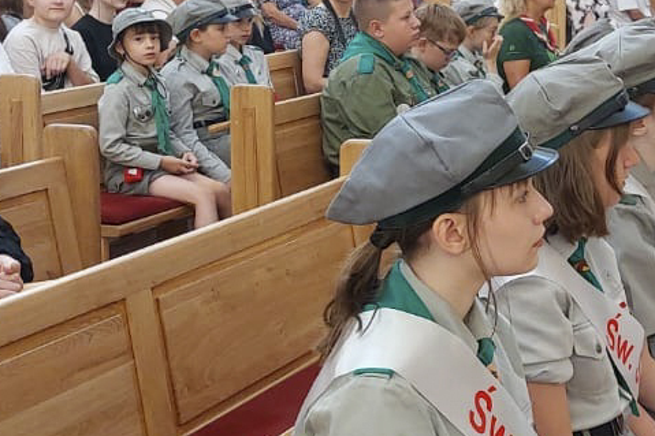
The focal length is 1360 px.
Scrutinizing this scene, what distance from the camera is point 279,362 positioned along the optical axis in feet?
9.72

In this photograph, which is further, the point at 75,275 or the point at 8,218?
the point at 8,218

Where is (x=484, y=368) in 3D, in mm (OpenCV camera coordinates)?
(207, 197, 1801)

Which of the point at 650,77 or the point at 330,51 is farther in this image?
the point at 330,51

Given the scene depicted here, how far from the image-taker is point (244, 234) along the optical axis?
2.84m

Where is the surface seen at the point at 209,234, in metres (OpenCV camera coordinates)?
(-0.23, 0.03, 2.72)

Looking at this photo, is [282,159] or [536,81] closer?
[536,81]

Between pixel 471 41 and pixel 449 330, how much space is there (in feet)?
15.0

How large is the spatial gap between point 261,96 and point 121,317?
1.96 metres

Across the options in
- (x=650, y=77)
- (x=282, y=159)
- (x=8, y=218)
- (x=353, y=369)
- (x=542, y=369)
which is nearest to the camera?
(x=353, y=369)

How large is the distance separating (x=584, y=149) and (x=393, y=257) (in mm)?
463

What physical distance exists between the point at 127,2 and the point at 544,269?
509 cm

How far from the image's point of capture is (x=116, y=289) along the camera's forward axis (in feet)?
8.16

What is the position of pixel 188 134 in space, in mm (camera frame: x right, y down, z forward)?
(-540, -324, 5279)

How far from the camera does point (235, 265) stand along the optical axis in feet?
9.22

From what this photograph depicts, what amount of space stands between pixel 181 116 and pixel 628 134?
302 cm

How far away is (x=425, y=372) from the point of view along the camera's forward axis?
67.2 inches

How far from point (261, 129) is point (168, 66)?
1089 millimetres

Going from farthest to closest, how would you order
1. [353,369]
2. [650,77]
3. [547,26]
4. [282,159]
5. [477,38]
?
[547,26], [477,38], [282,159], [650,77], [353,369]

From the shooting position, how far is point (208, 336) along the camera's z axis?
273cm

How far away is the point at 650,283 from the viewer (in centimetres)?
281

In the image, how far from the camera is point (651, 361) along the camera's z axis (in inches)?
108

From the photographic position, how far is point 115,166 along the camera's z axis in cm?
508
